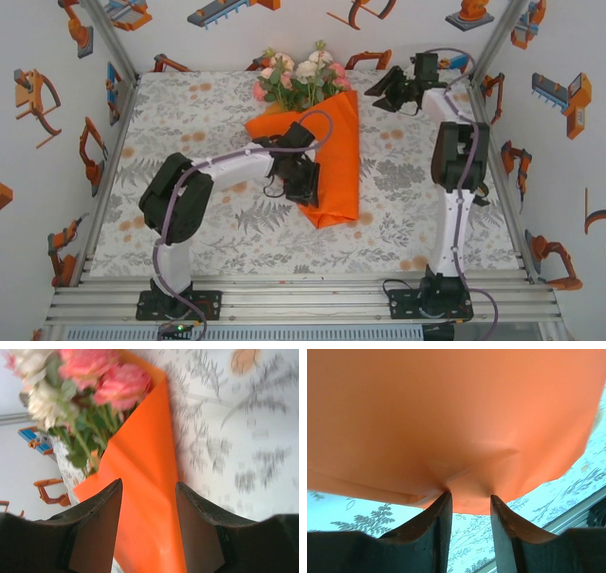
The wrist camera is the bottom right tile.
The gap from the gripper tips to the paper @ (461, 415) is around 0.059 m.
